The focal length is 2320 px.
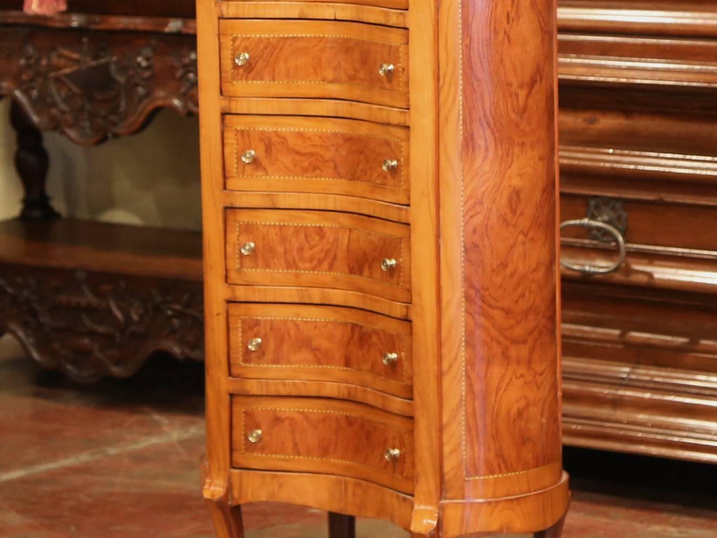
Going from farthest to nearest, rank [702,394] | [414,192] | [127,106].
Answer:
[127,106] > [702,394] > [414,192]

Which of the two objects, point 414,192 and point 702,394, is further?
point 702,394

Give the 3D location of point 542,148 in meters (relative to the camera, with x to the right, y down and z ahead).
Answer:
(0.25, -0.17, 3.20)

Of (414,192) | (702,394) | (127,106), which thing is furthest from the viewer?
(127,106)

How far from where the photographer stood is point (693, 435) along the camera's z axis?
12.9 feet

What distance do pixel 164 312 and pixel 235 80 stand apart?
1418 mm

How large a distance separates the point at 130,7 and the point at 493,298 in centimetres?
167

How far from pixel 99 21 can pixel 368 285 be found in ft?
5.18

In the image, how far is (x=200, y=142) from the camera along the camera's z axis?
12.7 feet

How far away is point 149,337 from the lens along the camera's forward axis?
468 centimetres

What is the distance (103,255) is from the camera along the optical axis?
4.86 metres

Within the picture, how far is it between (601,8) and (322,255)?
0.95 m

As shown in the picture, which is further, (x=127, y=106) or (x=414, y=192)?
(x=127, y=106)

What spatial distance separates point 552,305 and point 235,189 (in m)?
0.48

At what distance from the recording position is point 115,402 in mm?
4894

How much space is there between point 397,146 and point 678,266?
97cm

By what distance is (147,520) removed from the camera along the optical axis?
4016 mm

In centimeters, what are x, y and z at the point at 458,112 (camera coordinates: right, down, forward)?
(13, -21, 310)

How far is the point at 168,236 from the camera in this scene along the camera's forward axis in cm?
506

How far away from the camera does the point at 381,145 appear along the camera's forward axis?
3.18m

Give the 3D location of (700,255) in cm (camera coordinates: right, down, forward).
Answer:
(58, -2, 396)

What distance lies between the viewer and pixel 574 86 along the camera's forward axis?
4007 mm
